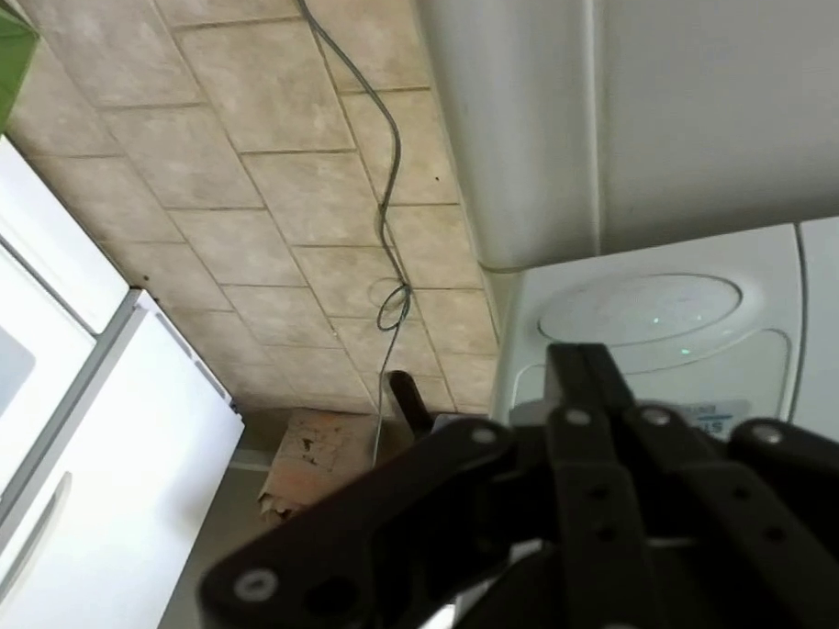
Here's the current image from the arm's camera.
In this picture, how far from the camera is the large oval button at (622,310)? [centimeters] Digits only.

21.8

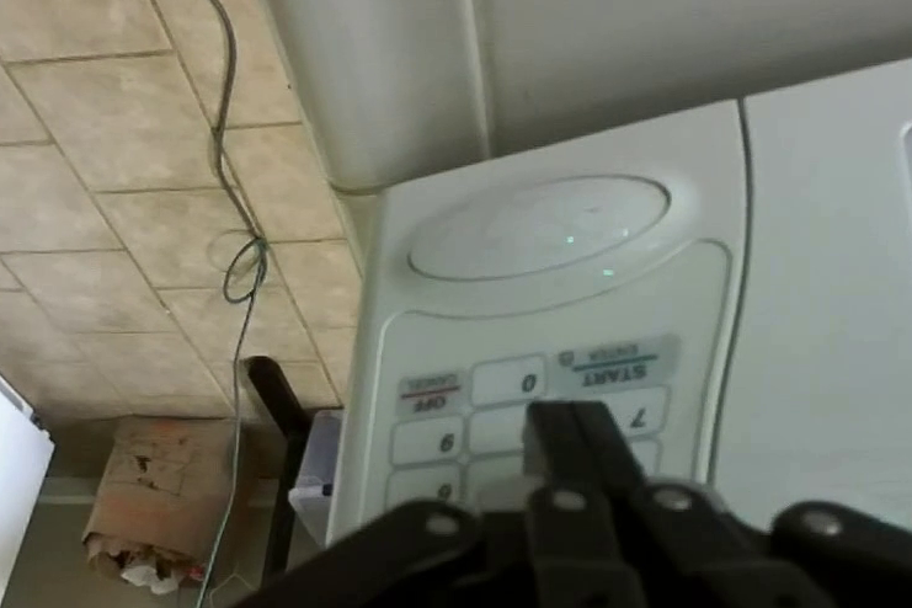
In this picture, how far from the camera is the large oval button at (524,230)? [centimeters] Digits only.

21.5

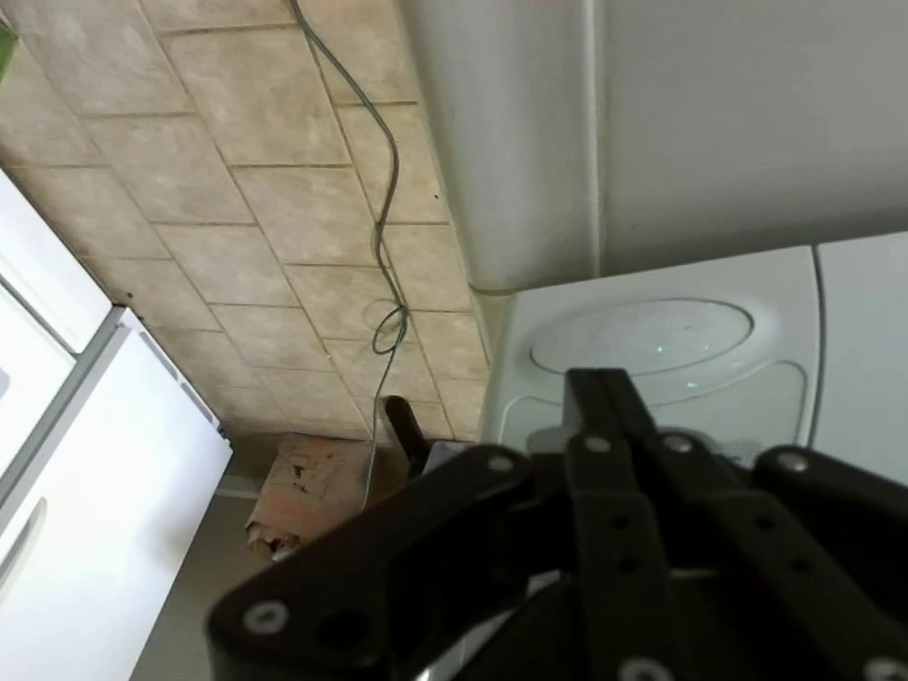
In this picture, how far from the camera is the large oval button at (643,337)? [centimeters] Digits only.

20.0

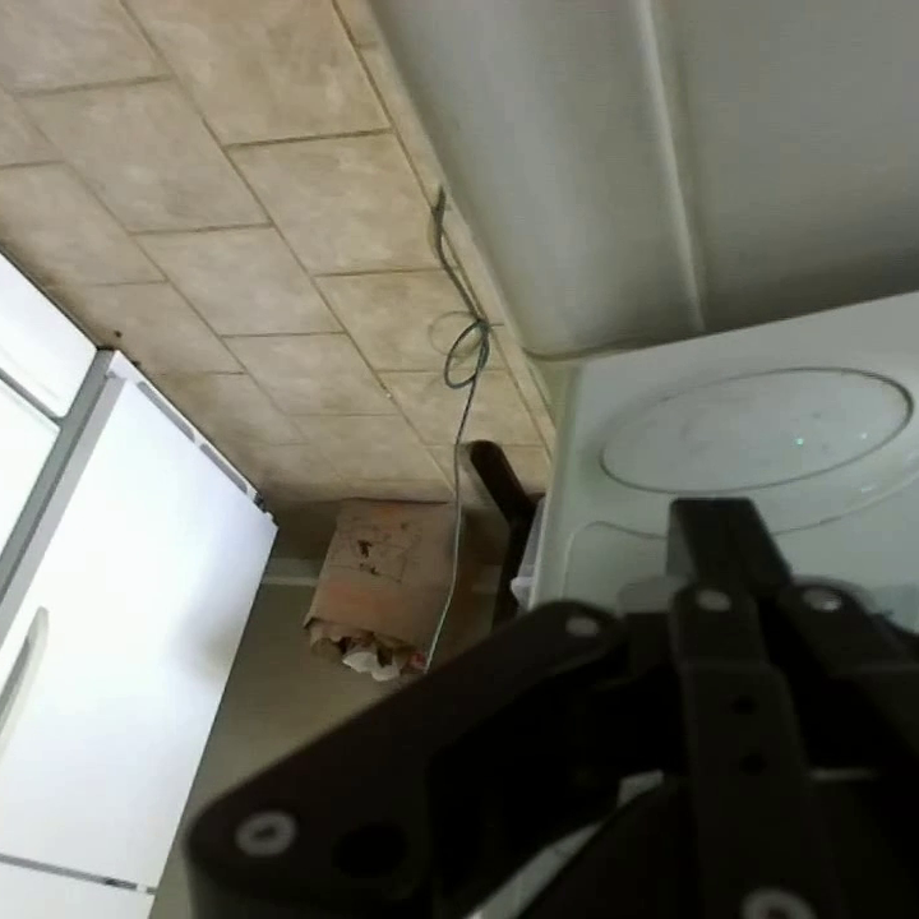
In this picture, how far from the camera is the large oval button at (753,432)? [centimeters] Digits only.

18.9

